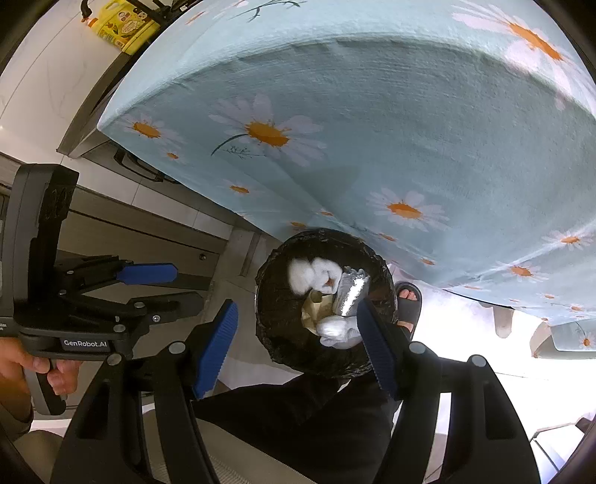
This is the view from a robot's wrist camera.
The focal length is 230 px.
**Could you estimate how far the plastic-wrapped wad near (335, 331) is from the camera? Reply in plain English.**
Depth: 397 mm.

**Guess how far the light blue daisy cloth near (410, 130) is from the lens. Reply in plain English.**
Looks like 64 mm.

**Say whether the point at (238, 156) sits closer to the lens than the point at (157, 363) does. (Y/N)**
N

**What's the depth of the point at (347, 168) in this frame? Reply in plain English.**
I'd say 114 mm.

**Say whether the point at (232, 152) is located less than 70 mm from the camera that shot this. (Y/N)**
N

**Find out if the black liner near (274, 335) is farther than 800 mm from the camera
(Y/N)**
N

**is the point at (220, 214) nearer to camera compared to the point at (141, 271)
(Y/N)**
N

**From this vantage point, how far off is the point at (158, 268)? Reply in plain English.**
That's 183 mm.

